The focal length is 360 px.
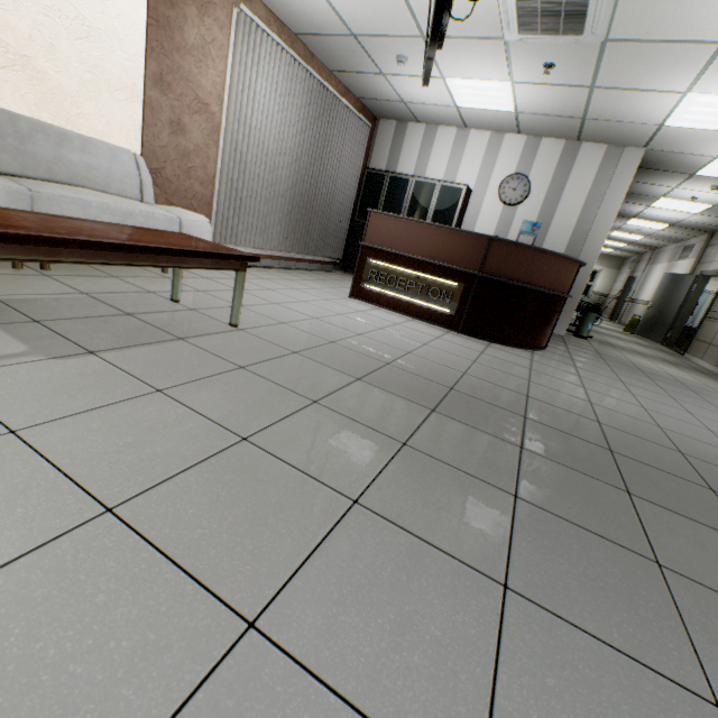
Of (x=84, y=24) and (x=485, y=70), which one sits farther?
(x=485, y=70)

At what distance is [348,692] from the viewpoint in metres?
0.70

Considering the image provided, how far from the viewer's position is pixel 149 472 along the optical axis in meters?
1.12

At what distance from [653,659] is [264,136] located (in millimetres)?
6257

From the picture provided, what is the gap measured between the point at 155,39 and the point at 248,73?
3.96ft

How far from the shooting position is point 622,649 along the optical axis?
3.07 ft

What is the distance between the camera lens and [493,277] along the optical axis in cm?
417

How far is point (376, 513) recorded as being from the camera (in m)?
1.19

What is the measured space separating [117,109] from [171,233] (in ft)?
7.28

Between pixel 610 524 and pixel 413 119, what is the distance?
803 cm

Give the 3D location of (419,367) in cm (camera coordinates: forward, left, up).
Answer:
(282, -47, -7)

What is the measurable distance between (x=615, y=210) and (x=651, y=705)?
24.4ft

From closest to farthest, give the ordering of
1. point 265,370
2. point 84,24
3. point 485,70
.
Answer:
1. point 265,370
2. point 84,24
3. point 485,70

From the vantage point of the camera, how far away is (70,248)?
1.53 meters

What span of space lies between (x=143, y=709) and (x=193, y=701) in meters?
0.08

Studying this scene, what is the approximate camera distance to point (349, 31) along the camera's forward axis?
474cm

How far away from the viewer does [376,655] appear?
0.78 meters

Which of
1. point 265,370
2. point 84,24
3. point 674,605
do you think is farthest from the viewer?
point 84,24

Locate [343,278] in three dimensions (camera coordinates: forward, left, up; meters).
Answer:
(7.16, 0.30, 1.60)

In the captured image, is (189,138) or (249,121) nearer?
(189,138)

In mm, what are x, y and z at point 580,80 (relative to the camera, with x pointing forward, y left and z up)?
(4492, -2773, 3488)

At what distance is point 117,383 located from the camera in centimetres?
156

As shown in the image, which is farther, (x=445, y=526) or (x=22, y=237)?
(x=22, y=237)
